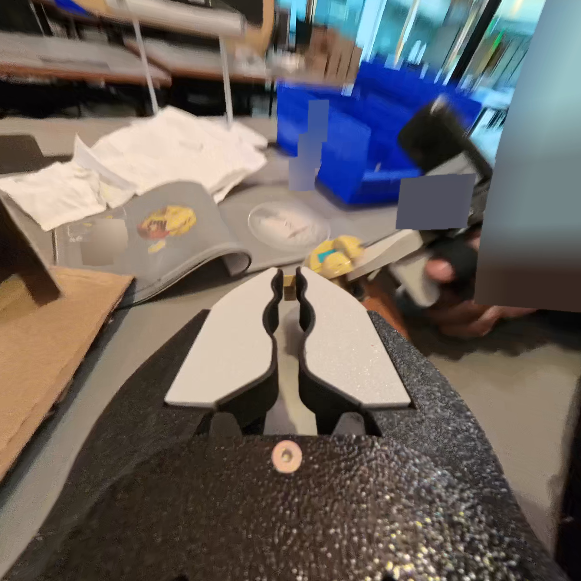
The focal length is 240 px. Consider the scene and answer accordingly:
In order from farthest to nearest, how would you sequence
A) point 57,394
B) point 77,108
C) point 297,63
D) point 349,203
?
point 297,63 → point 77,108 → point 349,203 → point 57,394

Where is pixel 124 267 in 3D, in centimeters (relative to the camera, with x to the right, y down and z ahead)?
(-15.1, -2.1, 22.1)

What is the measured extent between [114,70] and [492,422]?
186.4 cm

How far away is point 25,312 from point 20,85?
1.895 meters

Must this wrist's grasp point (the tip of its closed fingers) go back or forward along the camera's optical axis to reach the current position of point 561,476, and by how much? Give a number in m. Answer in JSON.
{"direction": "forward", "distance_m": 0.030}

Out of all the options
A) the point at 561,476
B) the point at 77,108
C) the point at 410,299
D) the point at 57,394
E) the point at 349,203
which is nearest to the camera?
the point at 57,394

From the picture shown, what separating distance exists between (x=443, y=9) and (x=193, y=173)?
269.54 inches

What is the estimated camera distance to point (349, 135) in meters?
0.344

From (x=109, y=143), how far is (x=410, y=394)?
43.9 centimetres

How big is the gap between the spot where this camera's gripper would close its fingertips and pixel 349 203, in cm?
30.4

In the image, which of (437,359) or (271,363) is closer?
(271,363)

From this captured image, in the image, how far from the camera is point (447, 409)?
0.202ft

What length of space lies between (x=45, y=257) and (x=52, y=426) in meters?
0.156

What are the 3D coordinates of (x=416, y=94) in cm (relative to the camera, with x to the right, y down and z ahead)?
(29.9, -46.5, 58.0)

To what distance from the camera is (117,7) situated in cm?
34.6

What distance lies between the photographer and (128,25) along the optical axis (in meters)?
1.715

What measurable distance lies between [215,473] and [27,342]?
202 mm

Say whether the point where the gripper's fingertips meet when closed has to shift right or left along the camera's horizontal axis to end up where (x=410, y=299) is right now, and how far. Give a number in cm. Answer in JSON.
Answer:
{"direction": "right", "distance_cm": 13.0}

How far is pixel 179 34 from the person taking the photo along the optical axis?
69.20 inches

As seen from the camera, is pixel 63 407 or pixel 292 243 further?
pixel 292 243

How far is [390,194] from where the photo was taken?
1.355 feet

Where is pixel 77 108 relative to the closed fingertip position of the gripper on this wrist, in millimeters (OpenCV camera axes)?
(-1370, -1162, 1425)

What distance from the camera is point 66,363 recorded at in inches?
6.21

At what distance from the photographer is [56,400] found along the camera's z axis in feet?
0.450

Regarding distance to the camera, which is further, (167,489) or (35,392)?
(35,392)

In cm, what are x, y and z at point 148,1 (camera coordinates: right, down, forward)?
(-20.7, -42.3, 35.6)

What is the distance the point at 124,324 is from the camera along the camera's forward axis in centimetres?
19.1
